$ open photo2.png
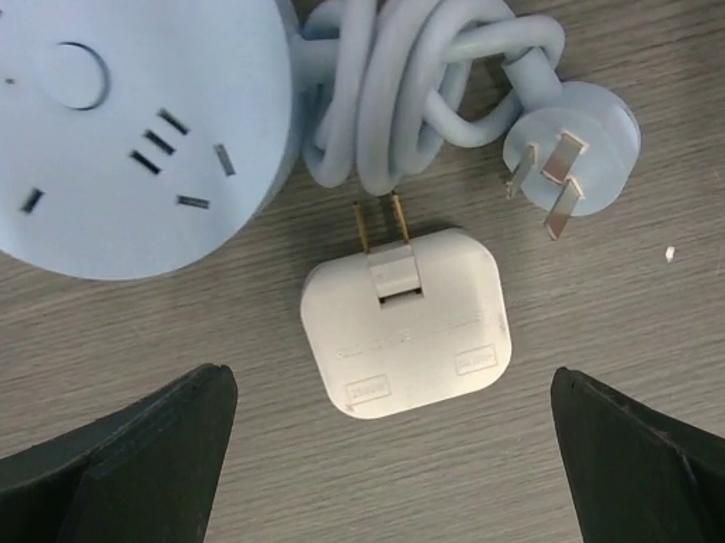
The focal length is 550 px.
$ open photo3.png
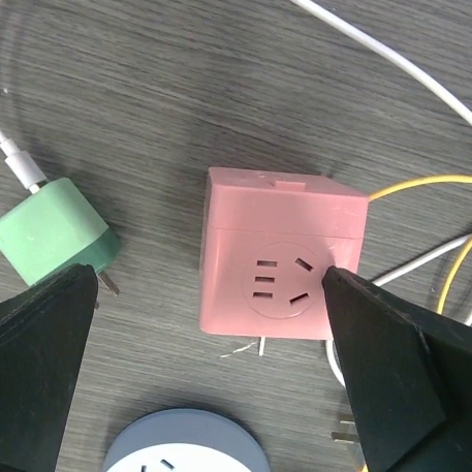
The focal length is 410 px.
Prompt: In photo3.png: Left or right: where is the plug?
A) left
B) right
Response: A

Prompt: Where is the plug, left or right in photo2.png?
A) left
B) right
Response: B

